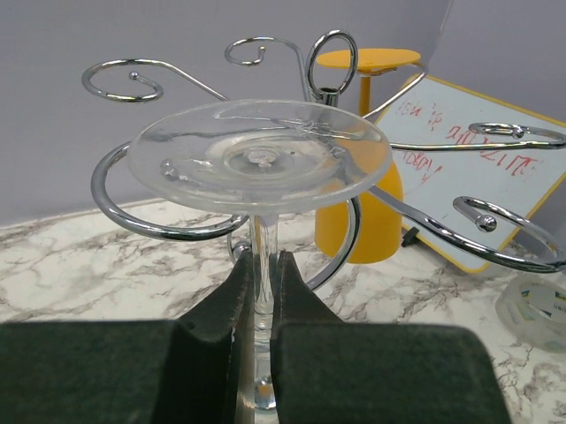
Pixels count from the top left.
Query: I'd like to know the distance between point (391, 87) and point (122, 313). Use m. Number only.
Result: 0.720
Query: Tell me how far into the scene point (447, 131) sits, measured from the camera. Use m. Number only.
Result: 0.649
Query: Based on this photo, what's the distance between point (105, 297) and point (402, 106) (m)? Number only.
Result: 0.645
